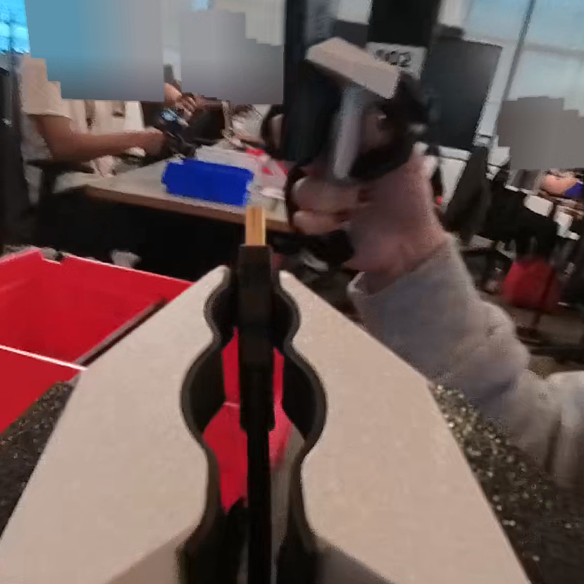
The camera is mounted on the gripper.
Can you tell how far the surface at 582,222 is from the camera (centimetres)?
Around 284.4 cm.
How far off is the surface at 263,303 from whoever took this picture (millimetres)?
Around 124 mm.
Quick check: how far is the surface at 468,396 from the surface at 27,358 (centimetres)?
Around 29.5 cm.
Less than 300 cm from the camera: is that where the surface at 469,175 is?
No.
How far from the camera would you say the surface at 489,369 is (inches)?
Around 15.6 in.
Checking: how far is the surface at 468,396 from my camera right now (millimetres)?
Around 396 mm.
